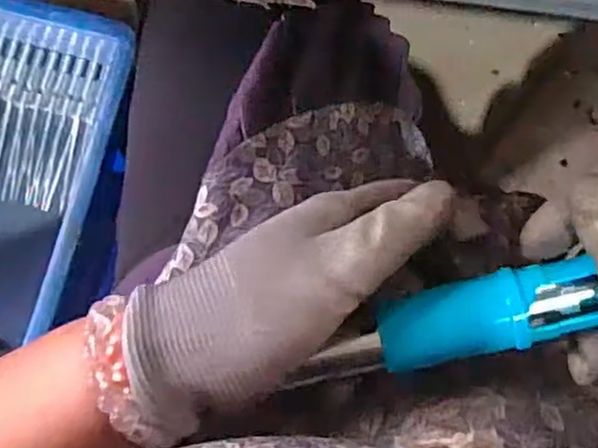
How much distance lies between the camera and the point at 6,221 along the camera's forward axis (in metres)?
0.832

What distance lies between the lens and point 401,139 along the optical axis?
424mm

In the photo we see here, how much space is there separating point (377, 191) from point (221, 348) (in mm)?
96

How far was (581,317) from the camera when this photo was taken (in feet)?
0.848

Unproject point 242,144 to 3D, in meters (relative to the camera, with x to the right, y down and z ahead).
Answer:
(-0.029, -0.044, 0.359)

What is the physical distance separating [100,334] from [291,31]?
7.30 inches

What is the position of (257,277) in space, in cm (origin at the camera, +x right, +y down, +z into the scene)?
(-1.4, 1.8, 24.9)

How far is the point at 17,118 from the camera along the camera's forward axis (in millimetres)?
591

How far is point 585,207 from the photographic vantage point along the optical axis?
9.14 inches

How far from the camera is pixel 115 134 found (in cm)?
44.2

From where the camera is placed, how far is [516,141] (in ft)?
2.594

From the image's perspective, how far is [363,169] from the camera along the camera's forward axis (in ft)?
1.296

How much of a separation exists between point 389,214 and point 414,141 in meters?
0.195

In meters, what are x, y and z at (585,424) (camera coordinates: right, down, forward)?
(0.127, 0.087, 0.292)

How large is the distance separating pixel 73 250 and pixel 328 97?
0.193m

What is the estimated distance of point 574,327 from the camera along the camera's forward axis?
0.259m
